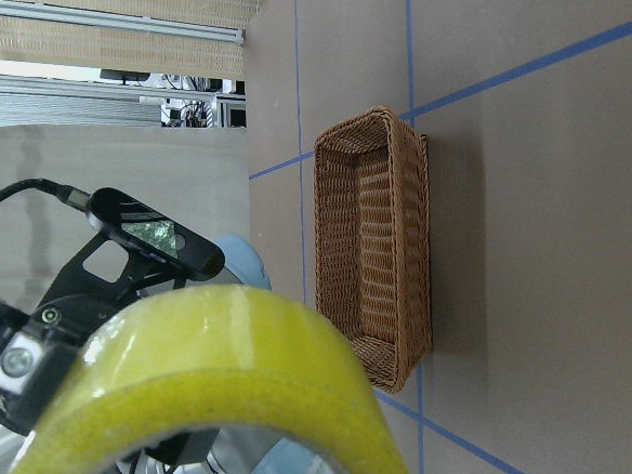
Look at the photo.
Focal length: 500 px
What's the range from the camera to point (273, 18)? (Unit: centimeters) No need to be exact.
Approximately 115 cm.

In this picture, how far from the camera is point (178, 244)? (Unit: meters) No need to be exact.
That's 0.31 m.

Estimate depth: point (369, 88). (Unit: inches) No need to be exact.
About 30 in.

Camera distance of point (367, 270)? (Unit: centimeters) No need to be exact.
75 cm.

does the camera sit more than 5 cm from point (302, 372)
yes

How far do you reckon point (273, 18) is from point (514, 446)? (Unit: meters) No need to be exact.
About 1.01 m.

